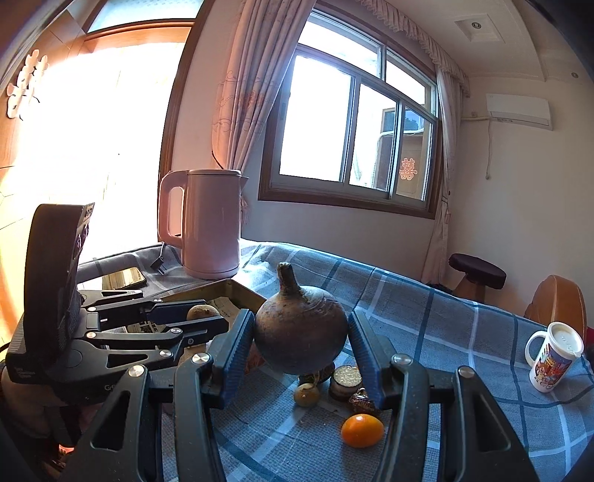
(1) Give me the range from the camera to the spot at pixel 431,336. Give it in cm. A rough figure will do.
Solution: 33 centimetres.
(2) Give me the range from the camera to the spot at pixel 205,159. Give it in cm. A rough figure will do.
Solution: 101 centimetres.
(3) Give me the range from the camera to the spot at pixel 404,182. Give it in cm. A rough figure will do.
Solution: 190 centimetres.
(4) Give me the range from the camera to the spot at pixel 436,189. Give it in cm. A rough figure will do.
Solution: 197 centimetres.
(5) Give me the range from the camera to the spot at pixel 362,425. Give it in cm. A rough figure will do.
Solution: 16 centimetres.
